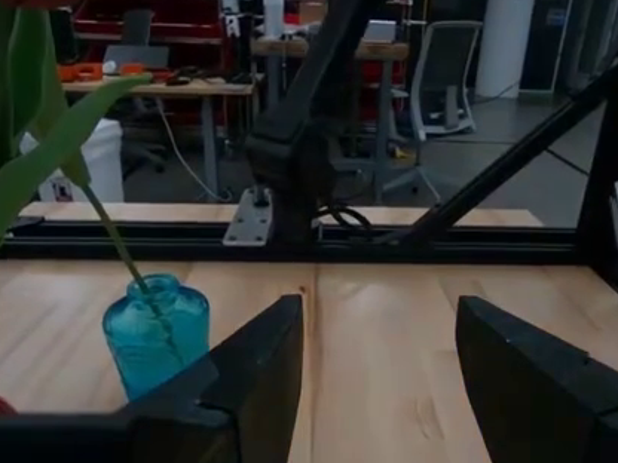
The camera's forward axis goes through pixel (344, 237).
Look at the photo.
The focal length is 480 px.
<question>How is the blue vase positioned relative to the gripper's fingertips? Answer with x, y, z in mm, where the camera axes are x forward, y left, z up.</question>
<answer>[202, 131, -50]</answer>
